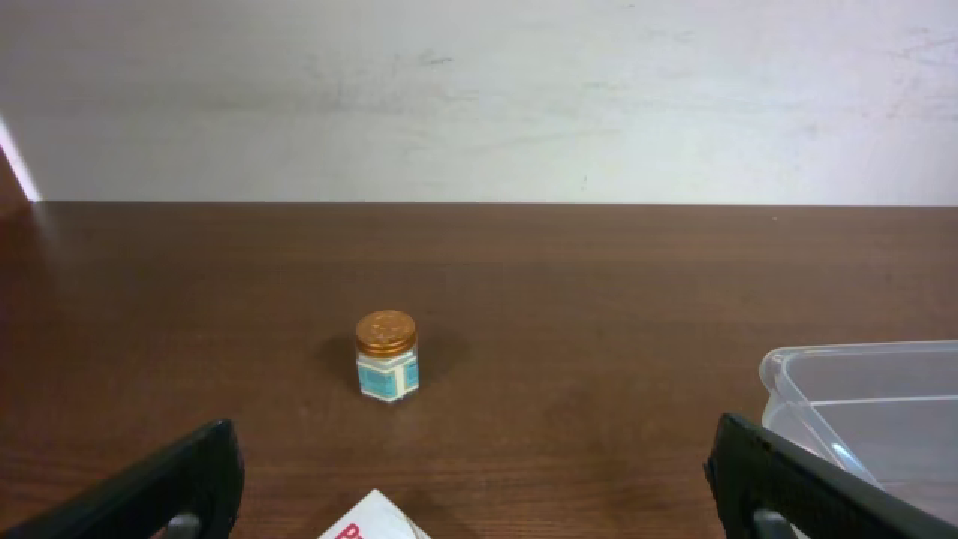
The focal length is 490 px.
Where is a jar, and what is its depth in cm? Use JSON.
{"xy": [386, 361], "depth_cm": 30.6}
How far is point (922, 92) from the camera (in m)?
0.554
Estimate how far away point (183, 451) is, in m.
0.078
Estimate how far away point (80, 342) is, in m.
0.379
